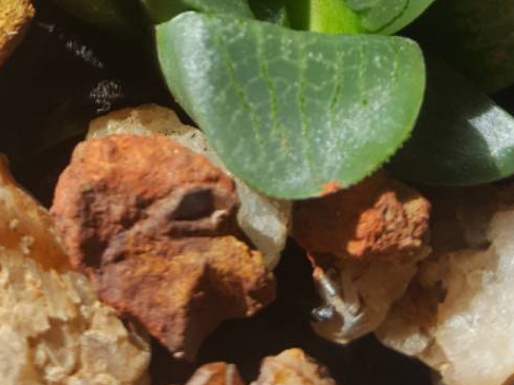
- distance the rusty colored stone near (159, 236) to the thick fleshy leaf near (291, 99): 0.9 cm.
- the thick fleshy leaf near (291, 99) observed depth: 7.0 cm.
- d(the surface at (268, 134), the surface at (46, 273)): 1.2 cm.
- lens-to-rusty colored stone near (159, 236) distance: 7.1 cm.
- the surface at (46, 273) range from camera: 7.0 cm.
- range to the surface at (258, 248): 7.5 cm.
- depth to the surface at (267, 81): 7.0 cm.
